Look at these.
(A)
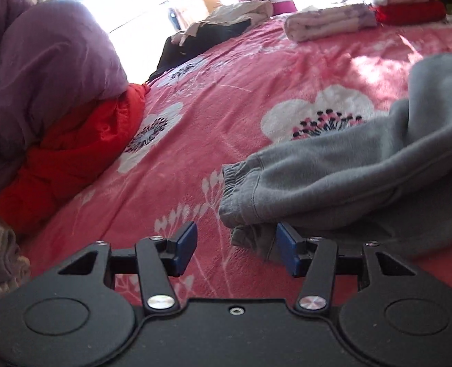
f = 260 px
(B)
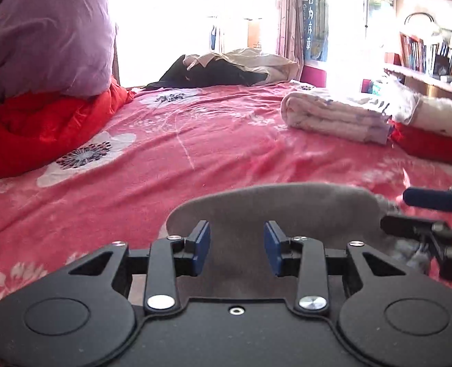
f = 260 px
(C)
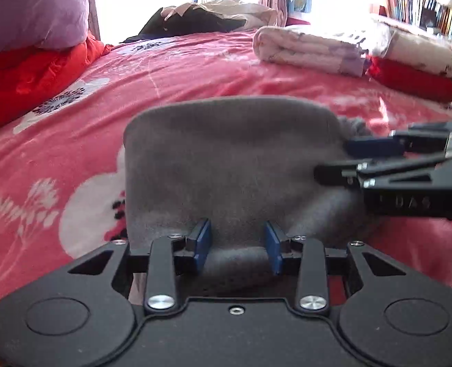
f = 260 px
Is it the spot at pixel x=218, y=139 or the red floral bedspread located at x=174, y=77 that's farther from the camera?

The red floral bedspread located at x=174, y=77 sits farther back.

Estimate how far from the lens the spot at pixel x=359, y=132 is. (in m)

0.220 meters or so.

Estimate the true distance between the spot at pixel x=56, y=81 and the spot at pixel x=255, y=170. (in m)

Around 0.532 meters, point to point.

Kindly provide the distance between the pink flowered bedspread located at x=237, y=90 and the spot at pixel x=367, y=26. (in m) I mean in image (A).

approx 0.390 meters

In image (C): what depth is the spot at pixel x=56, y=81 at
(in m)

It's roughly 0.450 meters from the lens.

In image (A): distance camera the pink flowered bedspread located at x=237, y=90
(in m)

Approximately 0.477 meters.

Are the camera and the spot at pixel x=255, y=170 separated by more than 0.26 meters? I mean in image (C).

no

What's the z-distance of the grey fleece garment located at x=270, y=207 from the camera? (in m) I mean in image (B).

Roughly 0.204 meters.

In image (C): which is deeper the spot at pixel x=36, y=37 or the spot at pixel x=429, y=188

The spot at pixel x=36, y=37, it's more distant.

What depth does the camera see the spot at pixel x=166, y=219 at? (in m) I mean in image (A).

The depth is 0.302 meters.

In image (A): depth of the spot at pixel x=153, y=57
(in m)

Roughly 3.028 meters.

